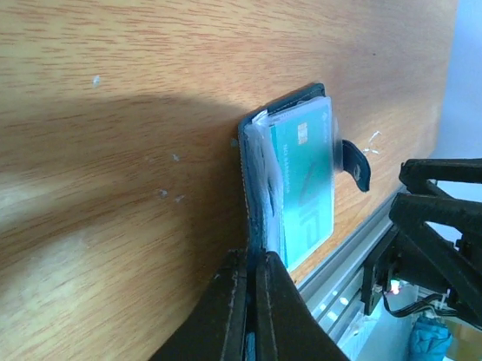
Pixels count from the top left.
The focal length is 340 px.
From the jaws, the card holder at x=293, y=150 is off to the right as seen in the photo.
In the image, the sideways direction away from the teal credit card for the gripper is left.
